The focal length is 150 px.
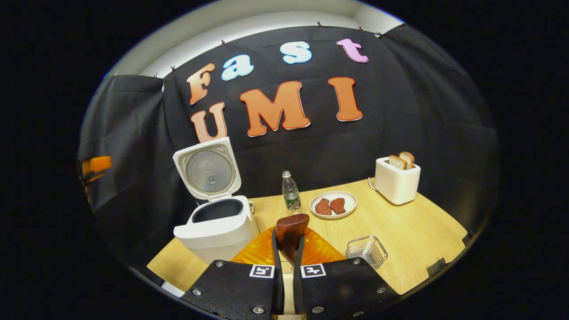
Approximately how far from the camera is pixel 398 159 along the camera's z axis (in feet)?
1.35

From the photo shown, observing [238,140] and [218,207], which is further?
[238,140]

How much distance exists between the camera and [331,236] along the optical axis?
0.39m

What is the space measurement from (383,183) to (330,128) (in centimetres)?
43.8

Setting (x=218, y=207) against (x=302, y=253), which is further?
(x=218, y=207)

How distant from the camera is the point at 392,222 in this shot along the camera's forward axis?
1.111ft

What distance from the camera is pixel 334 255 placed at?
74mm

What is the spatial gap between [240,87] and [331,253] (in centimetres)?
93.3

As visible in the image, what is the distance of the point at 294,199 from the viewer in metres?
0.52

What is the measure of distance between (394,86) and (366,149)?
1.863 feet

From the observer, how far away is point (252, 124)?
2.571 ft

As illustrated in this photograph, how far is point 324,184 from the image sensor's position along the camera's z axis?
0.84m

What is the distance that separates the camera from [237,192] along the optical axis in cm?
92.8

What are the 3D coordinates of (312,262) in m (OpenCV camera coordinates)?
(0.016, 0.072, 0.069)

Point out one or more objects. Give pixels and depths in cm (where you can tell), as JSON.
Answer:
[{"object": "table", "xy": [413, 231]}, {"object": "wire chopstick holder", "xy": [366, 251]}, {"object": "white toaster", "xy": [397, 180], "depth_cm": 39.5}, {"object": "wooden spoon", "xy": [292, 227], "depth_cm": 9.8}, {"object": "rice cooker", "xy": [218, 226], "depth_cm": 28.8}, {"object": "small water bottle", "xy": [290, 192]}]

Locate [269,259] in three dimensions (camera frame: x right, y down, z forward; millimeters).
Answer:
(-11, 70, 71)

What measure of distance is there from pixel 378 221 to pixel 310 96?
2.462 ft

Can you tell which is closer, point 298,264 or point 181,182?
point 298,264
